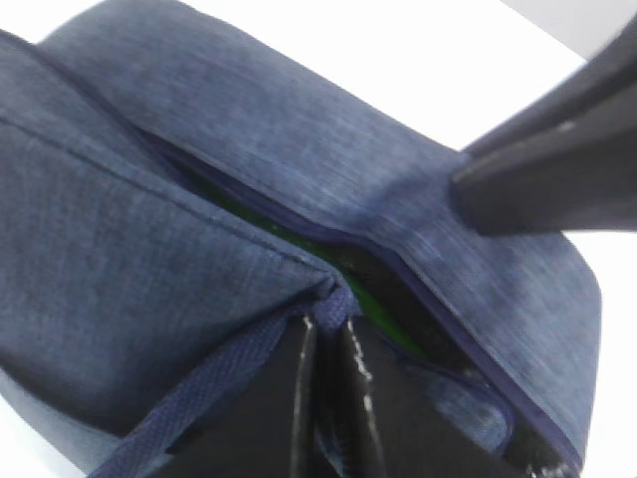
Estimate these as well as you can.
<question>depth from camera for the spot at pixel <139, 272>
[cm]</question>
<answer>around 10.9 centimetres</answer>
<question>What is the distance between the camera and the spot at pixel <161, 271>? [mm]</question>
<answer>around 108 millimetres</answer>
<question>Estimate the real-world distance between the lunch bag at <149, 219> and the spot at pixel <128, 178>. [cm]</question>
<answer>around 0.9 centimetres</answer>
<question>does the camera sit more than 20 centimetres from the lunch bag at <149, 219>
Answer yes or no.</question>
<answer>no</answer>
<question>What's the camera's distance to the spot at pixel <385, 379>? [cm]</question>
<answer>around 8.7 centimetres</answer>
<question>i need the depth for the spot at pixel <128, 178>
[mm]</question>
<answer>around 103 millimetres</answer>
